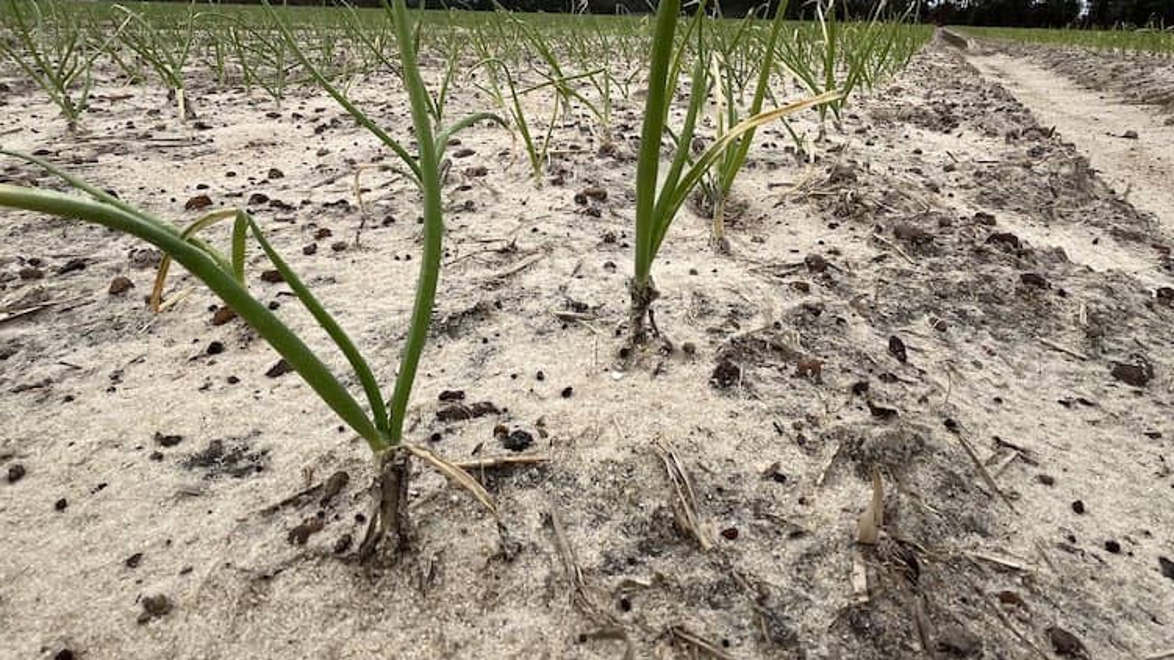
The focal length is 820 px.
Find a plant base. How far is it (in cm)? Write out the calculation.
Position in the image: (390, 510)
Endpoints: (382, 565), (397, 448)
Apparent span = √((397 − 382)² + (565 − 448)²) = 118 px
Physical span ≈ 2.7 cm
Depth = focal length × physical span / apparent span = 820 × 2.7 / 118 = 18.8 cm
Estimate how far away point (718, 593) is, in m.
0.19
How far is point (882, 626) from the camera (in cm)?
17.9
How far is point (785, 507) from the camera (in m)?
0.21
